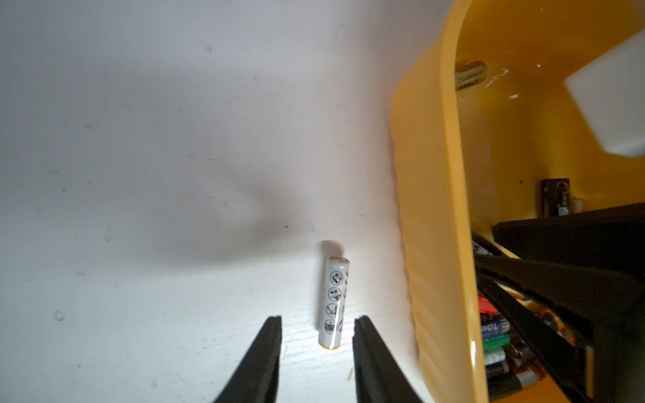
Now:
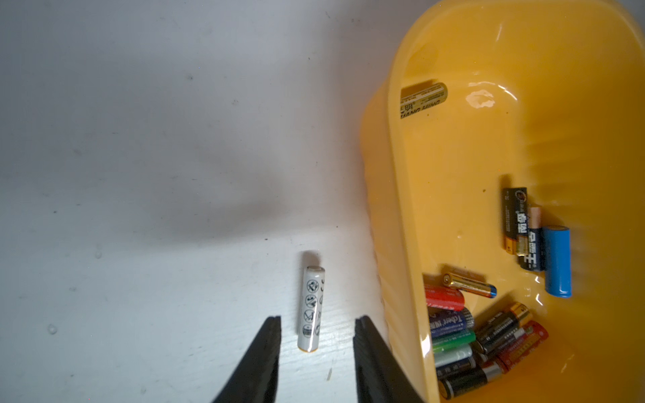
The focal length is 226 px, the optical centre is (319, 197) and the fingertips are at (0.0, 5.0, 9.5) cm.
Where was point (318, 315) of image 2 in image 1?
[342, 309]
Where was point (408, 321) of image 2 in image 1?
[446, 315]
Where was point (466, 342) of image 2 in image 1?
[499, 345]
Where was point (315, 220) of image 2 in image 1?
[339, 207]
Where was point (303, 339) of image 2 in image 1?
[325, 335]
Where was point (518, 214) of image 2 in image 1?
[559, 207]
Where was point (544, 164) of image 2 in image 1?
[585, 154]
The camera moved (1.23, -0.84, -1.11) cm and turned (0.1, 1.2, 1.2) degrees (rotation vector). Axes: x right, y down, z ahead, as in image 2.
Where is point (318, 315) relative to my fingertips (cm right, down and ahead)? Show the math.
Match in image 1: (342, 309)
Lens distortion: small
Without the rotation = (342, 309) rotated by (-0.1, -1.2, -1.2) degrees = (340, 309)
Shift in x = 340 − 318 = 22 px
Pixels from centre = 340 − 319 = 21 px
Depth = (focal length × move right − pixels from centre × move ahead) ÷ shift = (226 × 1.23 − 21 × (-1.11)) ÷ 22 = (277.98 − (-23.31)) ÷ 22 = 301.29 ÷ 22 = 13.7 cm
Right of the camera ≈ 0.0 cm
Down from the camera ≈ 6.7 cm
Offset = (right, down, depth) − fingertips = (0.0, 6.7, 13.7) − (0.0, 5.0, 9.5) = (0.0, 1.7, 4.2) cm
Would the fingertips close on that exact spot? no
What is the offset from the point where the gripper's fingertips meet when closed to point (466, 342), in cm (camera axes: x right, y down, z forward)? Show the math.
Match in image 1: (499, 345)
Lens distortion: small
Without the rotation = (499, 345) rotated by (-0.1, -1.2, -1.2) degrees = (495, 339)
Shift in x = 495 − 466 = 29 px
Pixels from centre = 495 − 319 = 176 px
Depth = (focal length × move right − pixels from centre × move ahead) ÷ shift = (226 × 1.23 − 176 × (-1.11)) ÷ 29 = (277.98 − (-195.36)) ÷ 29 = 473.34 ÷ 29 = 16.3 cm
Right of the camera ≈ 10.6 cm
Down from the camera ≈ 9.8 cm
Offset = (right, down, depth) − fingertips = (10.6, 9.8, 16.3) − (0.0, 5.0, 9.5) = (10.6, 4.8, 6.8) cm
Would the fingertips close on that exact spot? no
